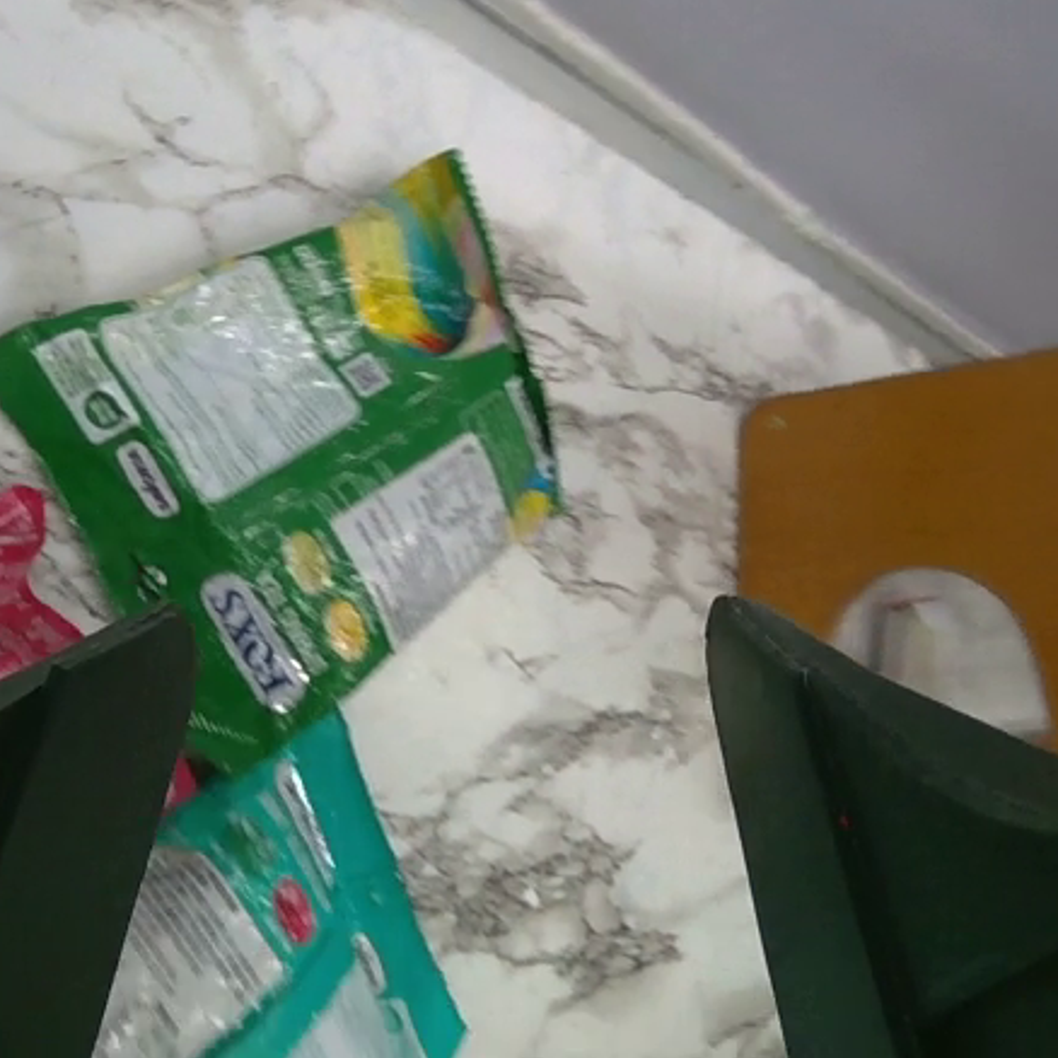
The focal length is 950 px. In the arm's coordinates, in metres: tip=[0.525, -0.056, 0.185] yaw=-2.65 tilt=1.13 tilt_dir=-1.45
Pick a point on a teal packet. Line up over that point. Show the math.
Teal packet: pixel (257, 948)
Where the gripper would land: (138, 621)
Offset right in the image: about 0.026 m
Offset up in the image: about -0.088 m
Image right, in the arm's axes = (cos(yaw), sin(yaw)) = (cos(-2.65), sin(-2.65)) = (-0.882, -0.472)
Image up, in the arm's axes = (-sin(yaw), cos(yaw)) = (0.472, -0.882)
Move = offset right * image right + offset up * image up = 0.026 * (-0.882, -0.472) + (-0.088) * (0.472, -0.882) = (-0.064, 0.065) m
Target = tip + move = (0.525, -0.056) + (-0.064, 0.065) = (0.461, 0.009) m
Distance to move = sqrt((-0.064)^2 + 0.065^2) = 0.091 m
Already lined up (within 0.02 m)? 0.091 >= 0.02, so no
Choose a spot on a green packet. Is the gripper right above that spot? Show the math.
Green packet: pixel (293, 477)
Where the gripper would land: (138, 621)
Offset right in the image: about 0.034 m
Offset up in the image: about 0.042 m
Image right, in the arm's axes = (cos(yaw), sin(yaw)) = (cos(-2.65), sin(-2.65)) = (-0.882, -0.472)
Image up, in the arm's axes = (-sin(yaw), cos(yaw)) = (0.472, -0.882)
Move = offset right * image right + offset up * image up = 0.034 * (-0.882, -0.472) + 0.042 * (0.472, -0.882) = (-0.010, -0.053) m
Target = tip + move = (0.525, -0.056) + (-0.010, -0.053) = (0.515, -0.109) m
Distance to move = sqrt((-0.010)^2 + (-0.053)^2) = 0.054 m
Lined up (within 0.02 m)? 0.054 >= 0.02, so no
